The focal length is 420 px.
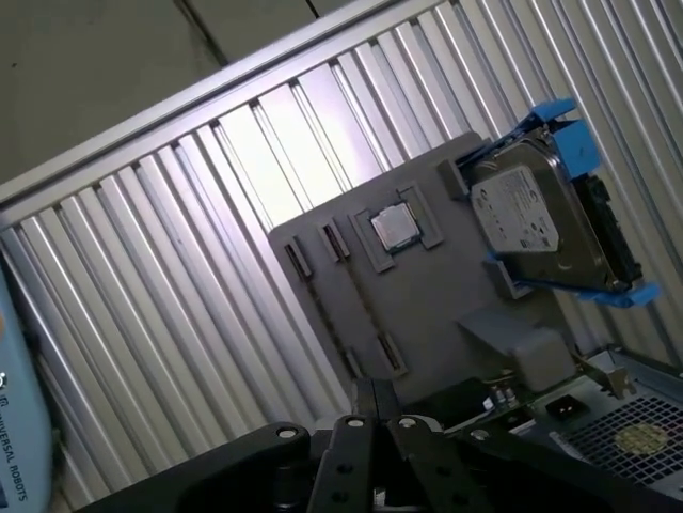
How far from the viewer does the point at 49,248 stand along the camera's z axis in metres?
0.374

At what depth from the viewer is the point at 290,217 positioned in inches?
14.72

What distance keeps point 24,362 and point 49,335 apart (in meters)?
0.032

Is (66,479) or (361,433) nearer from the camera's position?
(361,433)

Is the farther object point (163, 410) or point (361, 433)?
point (163, 410)

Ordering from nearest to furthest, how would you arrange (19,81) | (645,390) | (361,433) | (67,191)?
(361,433) < (645,390) < (67,191) < (19,81)

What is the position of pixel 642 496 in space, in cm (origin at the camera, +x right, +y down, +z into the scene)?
(5.7, 4.4, 7.9)

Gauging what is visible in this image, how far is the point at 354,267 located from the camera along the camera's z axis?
367 mm

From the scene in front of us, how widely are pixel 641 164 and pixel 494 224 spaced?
0.167 meters

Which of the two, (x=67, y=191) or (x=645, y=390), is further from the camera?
(x=67, y=191)

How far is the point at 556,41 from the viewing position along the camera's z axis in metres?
0.369

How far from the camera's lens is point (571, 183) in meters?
0.221

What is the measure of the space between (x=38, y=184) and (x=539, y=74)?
455 millimetres

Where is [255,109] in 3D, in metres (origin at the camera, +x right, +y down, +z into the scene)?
(-0.077, -0.134, 0.372)

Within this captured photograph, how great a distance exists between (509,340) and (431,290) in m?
0.118

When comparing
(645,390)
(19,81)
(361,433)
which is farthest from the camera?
(19,81)

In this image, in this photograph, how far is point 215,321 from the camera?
379 millimetres

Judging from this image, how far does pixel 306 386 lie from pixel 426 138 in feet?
0.806

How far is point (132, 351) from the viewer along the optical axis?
381 mm

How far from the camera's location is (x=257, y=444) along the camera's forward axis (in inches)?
3.90

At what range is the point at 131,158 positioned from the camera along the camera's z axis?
370mm

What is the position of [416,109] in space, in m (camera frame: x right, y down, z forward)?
(0.065, -0.134, 0.370)

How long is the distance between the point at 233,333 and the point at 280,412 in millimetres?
83
